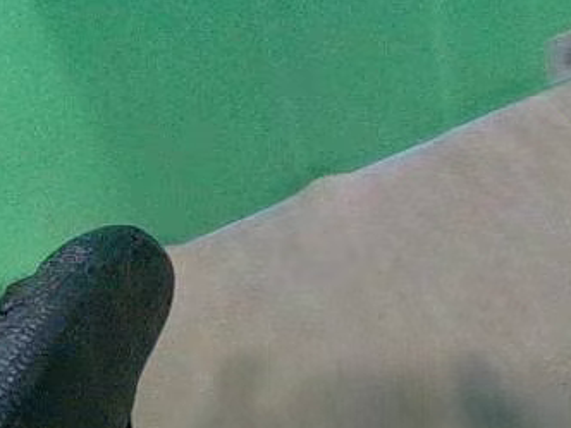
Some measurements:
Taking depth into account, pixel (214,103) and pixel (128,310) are twenty-five centimetres apart.
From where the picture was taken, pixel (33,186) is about thirty-three centimetres away.
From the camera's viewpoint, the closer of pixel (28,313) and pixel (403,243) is pixel (28,313).
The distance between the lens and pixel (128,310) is nine centimetres.
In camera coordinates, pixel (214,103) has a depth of thirty-three centimetres.
